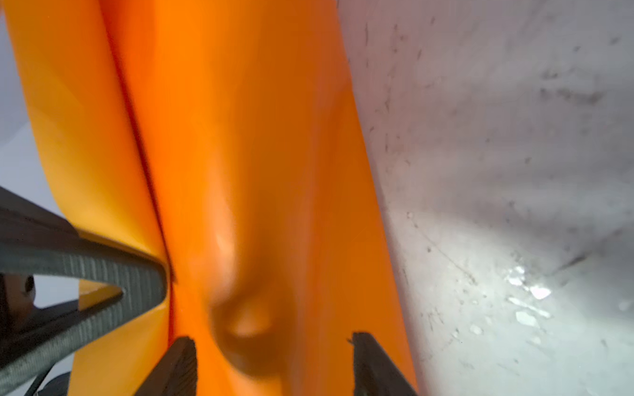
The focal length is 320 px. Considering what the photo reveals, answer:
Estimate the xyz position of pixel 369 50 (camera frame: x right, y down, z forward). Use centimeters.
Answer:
(2.0, -5.6, 12.8)

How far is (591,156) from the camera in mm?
100

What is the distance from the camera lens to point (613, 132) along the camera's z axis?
96 mm

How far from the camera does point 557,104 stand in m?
0.10

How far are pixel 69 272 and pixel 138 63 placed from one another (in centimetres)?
7.0

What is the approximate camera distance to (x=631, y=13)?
87 mm

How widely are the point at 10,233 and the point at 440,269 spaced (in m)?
0.15

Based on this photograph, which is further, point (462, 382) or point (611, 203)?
point (462, 382)

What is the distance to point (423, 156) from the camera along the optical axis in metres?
0.13

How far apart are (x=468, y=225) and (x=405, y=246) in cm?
2.7

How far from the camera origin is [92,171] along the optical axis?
0.10m

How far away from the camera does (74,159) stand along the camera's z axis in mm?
91

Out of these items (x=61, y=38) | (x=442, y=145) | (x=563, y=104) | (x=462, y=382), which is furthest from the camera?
(x=462, y=382)

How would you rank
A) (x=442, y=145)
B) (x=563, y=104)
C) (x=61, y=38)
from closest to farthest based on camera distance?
(x=61, y=38) < (x=563, y=104) < (x=442, y=145)

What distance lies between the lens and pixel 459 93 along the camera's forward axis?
0.11 meters

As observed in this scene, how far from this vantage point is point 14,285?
4.39 inches

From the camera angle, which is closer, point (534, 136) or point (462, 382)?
point (534, 136)

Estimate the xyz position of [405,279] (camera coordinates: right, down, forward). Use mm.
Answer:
(37, 32, 149)

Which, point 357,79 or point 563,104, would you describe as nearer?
point 563,104

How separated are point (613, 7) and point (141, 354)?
0.18 meters

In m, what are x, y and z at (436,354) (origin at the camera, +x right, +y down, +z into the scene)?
(0.049, 0.061, 0.150)

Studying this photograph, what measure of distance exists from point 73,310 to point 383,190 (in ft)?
0.44
